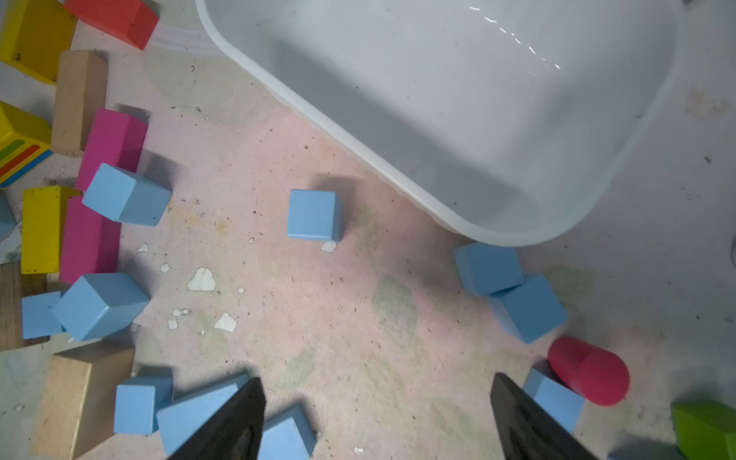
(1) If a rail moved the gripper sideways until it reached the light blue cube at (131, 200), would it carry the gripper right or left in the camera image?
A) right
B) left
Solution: B
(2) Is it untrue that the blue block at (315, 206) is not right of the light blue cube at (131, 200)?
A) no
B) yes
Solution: B
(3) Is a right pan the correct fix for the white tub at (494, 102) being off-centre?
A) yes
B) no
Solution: A
